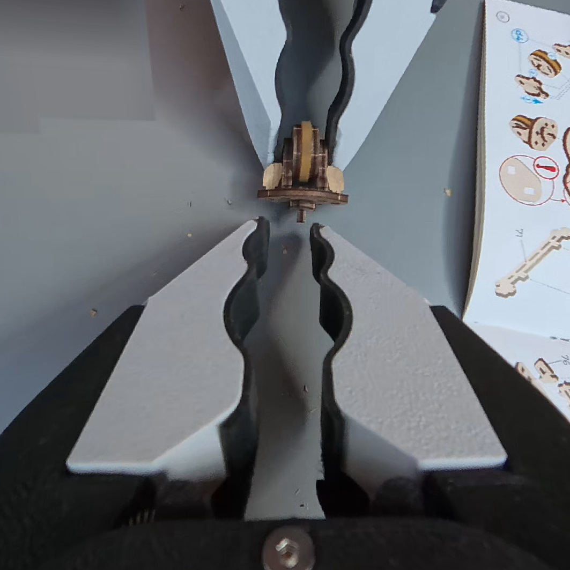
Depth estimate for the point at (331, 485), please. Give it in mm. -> 150
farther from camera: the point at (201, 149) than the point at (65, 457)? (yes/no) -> yes
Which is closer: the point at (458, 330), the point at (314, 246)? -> point at (458, 330)
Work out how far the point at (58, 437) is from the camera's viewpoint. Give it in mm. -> 70
